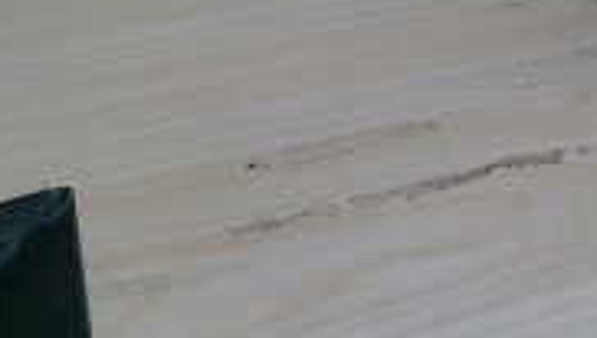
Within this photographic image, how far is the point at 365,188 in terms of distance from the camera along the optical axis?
0.199 m

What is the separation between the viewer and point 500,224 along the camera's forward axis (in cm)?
18.2

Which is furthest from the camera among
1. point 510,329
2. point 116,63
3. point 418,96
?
point 116,63

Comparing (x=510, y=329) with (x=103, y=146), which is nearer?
(x=510, y=329)

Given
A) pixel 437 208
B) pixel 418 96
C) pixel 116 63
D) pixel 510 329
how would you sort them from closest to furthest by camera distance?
pixel 510 329
pixel 437 208
pixel 418 96
pixel 116 63

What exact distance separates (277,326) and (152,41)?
0.473 feet

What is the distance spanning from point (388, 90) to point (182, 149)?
68mm

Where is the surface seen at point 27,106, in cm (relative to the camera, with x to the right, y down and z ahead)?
(-9.1, -2.1, 25.1)

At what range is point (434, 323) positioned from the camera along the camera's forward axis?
162mm

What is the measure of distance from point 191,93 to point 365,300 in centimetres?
10.7

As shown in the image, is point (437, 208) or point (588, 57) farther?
point (588, 57)

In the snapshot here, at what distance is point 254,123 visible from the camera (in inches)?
8.98

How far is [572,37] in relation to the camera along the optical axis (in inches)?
9.48

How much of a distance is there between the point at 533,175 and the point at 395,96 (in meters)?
0.055

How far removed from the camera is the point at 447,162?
202 millimetres

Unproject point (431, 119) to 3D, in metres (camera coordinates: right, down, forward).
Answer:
(0.041, -0.015, 0.217)

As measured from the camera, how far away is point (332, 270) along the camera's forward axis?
0.586ft

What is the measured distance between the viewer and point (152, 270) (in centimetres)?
18.7

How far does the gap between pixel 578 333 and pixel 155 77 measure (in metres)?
0.166

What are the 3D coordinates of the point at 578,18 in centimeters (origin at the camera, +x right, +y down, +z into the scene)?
(10.2, -5.5, 25.0)

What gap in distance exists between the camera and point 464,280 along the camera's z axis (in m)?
0.170

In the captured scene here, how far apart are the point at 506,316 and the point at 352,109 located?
8.9cm

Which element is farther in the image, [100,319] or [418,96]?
[418,96]
